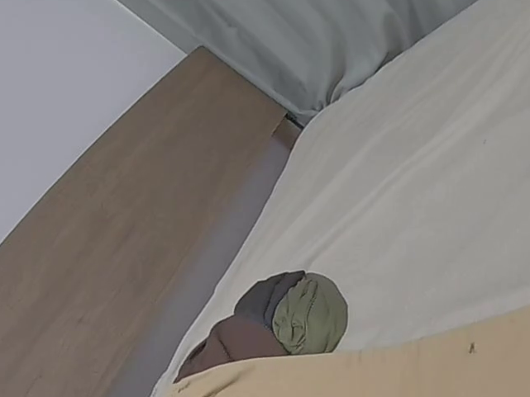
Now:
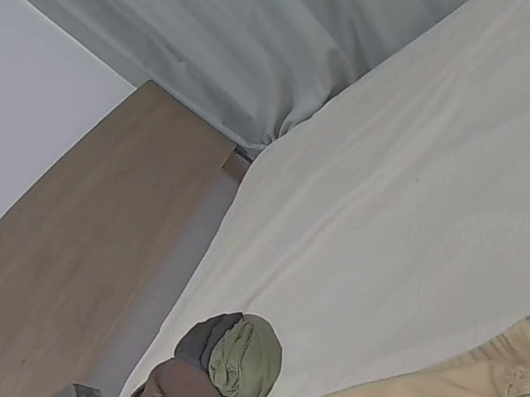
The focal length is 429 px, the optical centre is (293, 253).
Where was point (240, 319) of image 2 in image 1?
[303, 277]
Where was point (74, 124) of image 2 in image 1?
[126, 89]
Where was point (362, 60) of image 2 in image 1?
[416, 26]
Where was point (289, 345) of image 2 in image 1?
[355, 301]
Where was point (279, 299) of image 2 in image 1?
[342, 257]
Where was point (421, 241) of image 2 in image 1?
[491, 199]
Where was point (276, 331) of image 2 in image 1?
[341, 288]
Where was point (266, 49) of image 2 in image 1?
[319, 15]
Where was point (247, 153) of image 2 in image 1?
[298, 120]
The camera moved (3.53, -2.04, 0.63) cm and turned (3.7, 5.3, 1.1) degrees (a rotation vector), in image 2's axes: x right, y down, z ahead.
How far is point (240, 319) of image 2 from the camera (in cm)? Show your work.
Match in image 1: (303, 277)
Lens distortion: small
Without the rotation = (303, 277) rotated by (-3.7, -5.3, -1.1) degrees = (264, 305)
Disparity in x = 264 − 240 = 24 px
Pixels from centre = 264 − 293 = -29 px
Depth = (focal length × move right − pixels from centre × move ahead) / disparity = (429 × 3.53 − (-29) × 0.63) / 24 = (1514.37 − (-18.27)) / 24 = 1532.64 / 24 = 63.9 cm
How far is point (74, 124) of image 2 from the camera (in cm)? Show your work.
Match in image 1: (126, 89)
Lens distortion: too large to triangulate
Depth ≈ 121.9 cm
